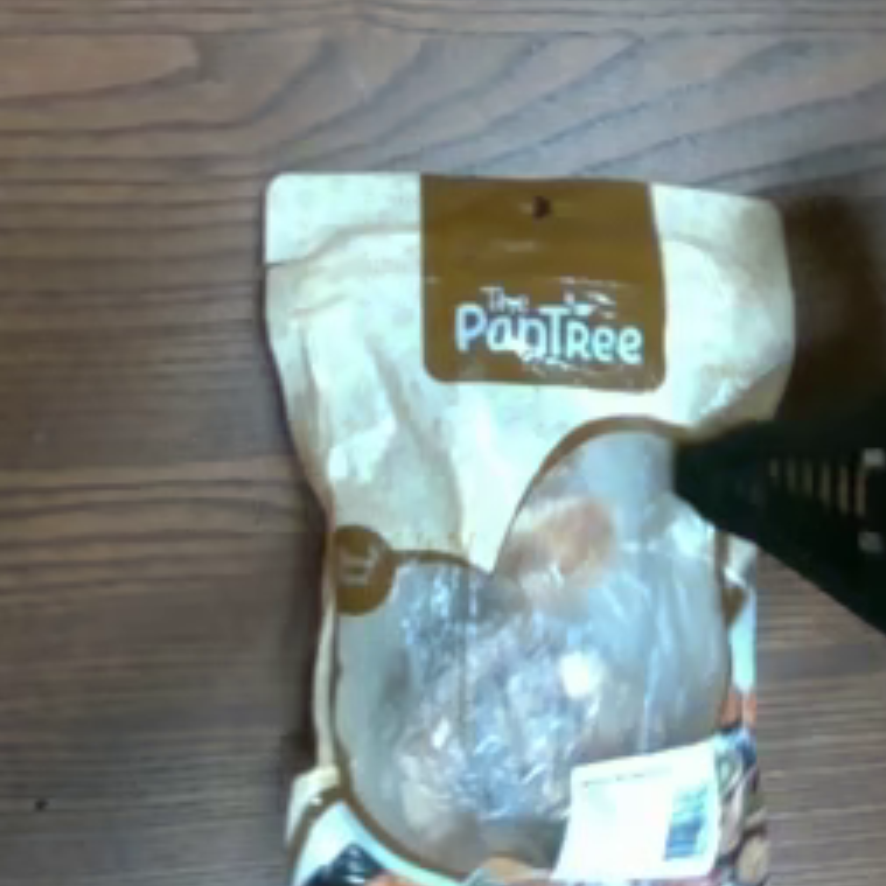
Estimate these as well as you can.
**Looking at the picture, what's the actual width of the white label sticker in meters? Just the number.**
0.043

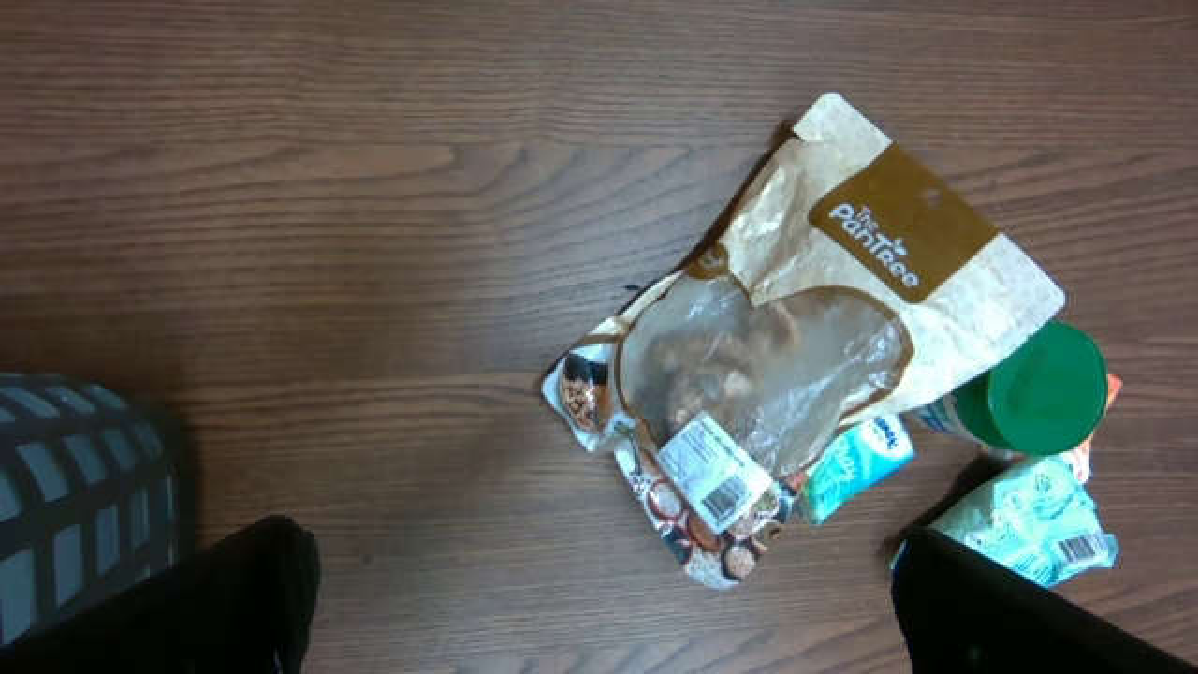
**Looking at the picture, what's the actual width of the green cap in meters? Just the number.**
0.068

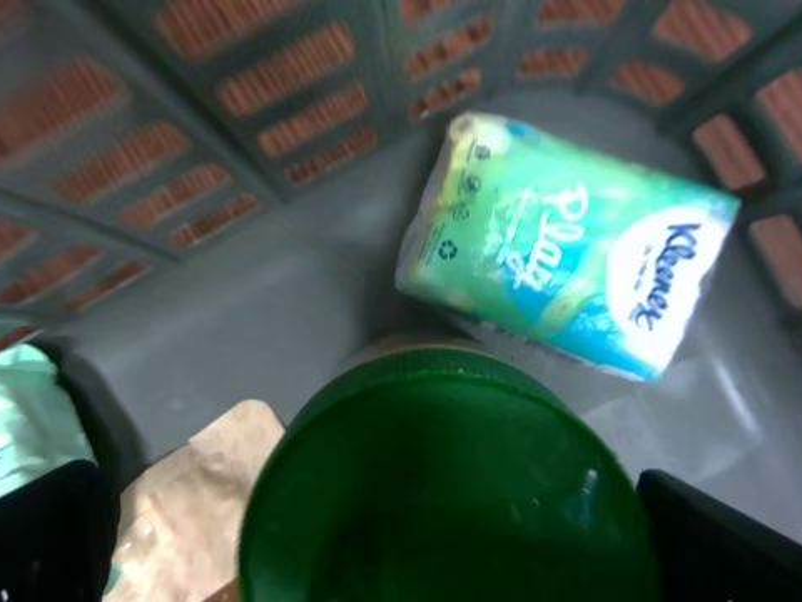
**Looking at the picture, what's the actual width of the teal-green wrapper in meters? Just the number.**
0.049

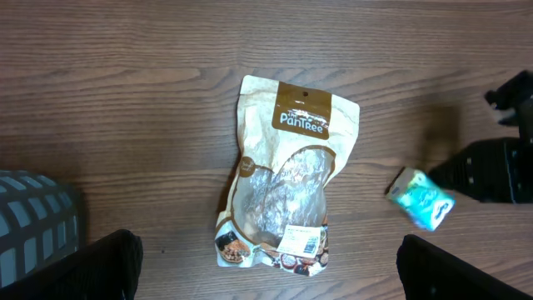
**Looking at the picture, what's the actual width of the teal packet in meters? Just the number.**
0.048

